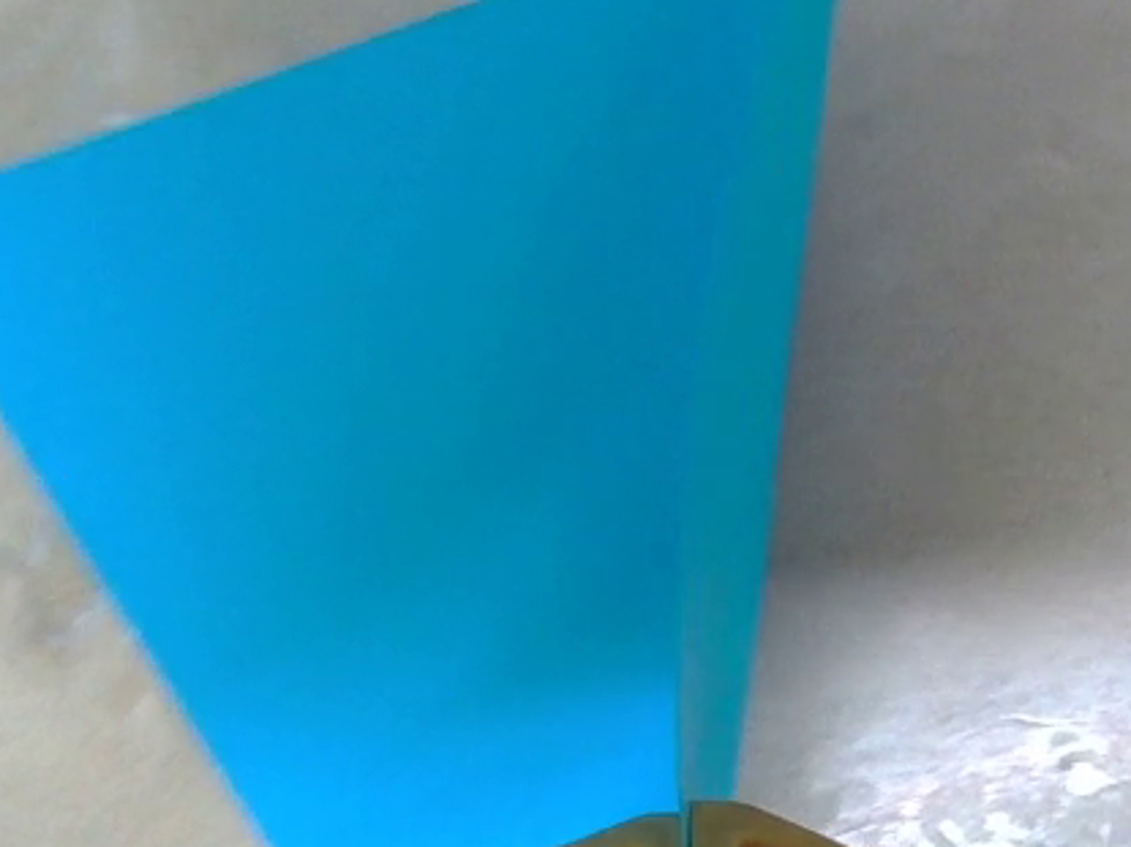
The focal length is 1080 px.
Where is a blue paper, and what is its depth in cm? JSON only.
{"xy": [382, 355], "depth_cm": 11.8}
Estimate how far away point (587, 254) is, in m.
0.108
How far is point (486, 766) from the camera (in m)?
0.131
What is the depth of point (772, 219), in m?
0.106
